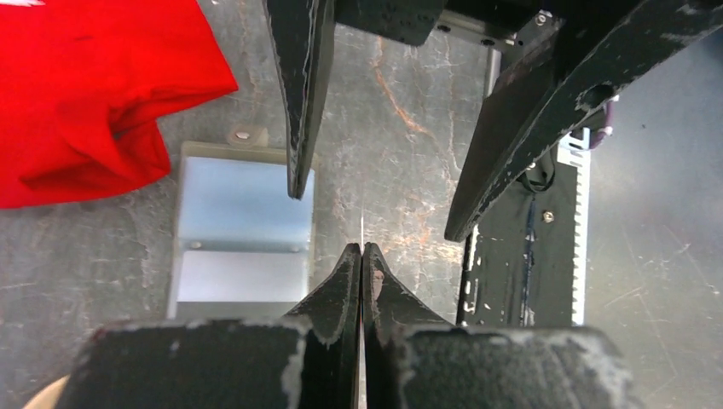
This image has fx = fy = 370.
camera range to the surface at (x=306, y=26):
0.106 m
which nearer the surface at (x=177, y=161) vs the surface at (x=602, y=123):
the surface at (x=177, y=161)
the surface at (x=455, y=93) range from camera:
0.366 m
